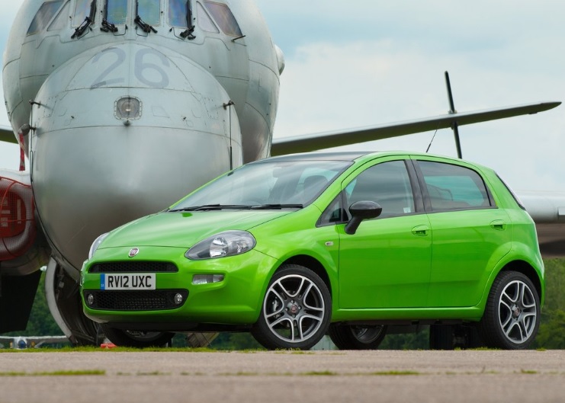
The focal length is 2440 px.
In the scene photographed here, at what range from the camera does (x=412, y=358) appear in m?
13.4

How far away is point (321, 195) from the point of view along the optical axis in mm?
16937

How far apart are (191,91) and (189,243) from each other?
340 inches

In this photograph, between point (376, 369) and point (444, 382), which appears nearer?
point (444, 382)

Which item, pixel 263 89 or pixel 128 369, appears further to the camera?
pixel 263 89

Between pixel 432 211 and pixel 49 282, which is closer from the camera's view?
pixel 432 211

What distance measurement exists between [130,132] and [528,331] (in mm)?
5397

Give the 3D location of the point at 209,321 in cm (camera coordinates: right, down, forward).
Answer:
(-47, 77, 1573)

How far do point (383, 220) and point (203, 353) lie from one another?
12.0 ft

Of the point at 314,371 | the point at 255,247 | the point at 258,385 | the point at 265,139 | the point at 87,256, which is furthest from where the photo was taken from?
the point at 265,139

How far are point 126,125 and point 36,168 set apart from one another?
1.60m

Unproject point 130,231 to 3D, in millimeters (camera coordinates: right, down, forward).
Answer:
(-1057, 206, 16937)

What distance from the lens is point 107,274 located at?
53.5ft

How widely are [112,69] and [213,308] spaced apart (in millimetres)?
8700

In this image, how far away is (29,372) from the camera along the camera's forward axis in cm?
1028

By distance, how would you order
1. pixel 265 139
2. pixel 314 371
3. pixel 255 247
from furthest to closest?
pixel 265 139 > pixel 255 247 > pixel 314 371

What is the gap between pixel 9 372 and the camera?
1027 cm

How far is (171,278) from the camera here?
1562cm

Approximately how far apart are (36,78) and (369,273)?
31.7ft

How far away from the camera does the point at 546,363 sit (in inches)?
506

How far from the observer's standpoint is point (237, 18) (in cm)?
2694

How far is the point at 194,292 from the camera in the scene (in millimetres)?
15508

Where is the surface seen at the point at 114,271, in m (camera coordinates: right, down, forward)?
(-1.12, 0.47, 16.28)
